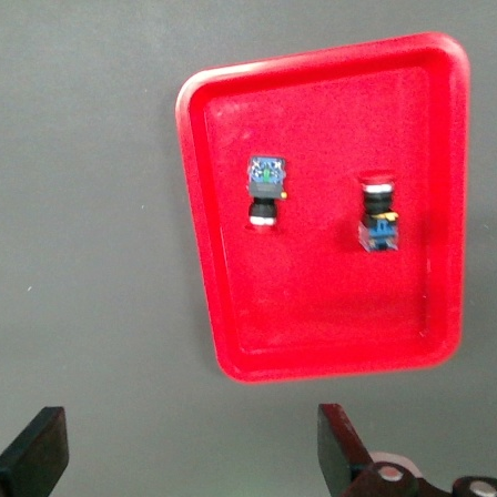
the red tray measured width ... 262 mm
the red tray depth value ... 481 mm
